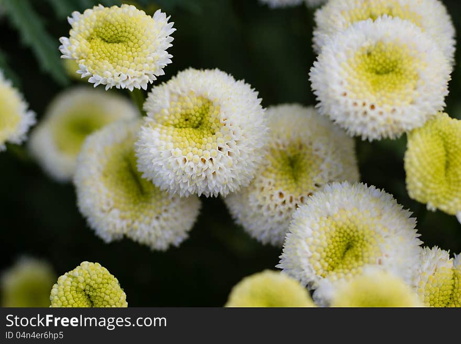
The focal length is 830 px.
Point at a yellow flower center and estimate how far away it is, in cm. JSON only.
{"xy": [130, 184], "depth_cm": 11.1}
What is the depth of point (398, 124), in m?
0.09
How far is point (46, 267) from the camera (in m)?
0.14
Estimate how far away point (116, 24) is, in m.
0.10
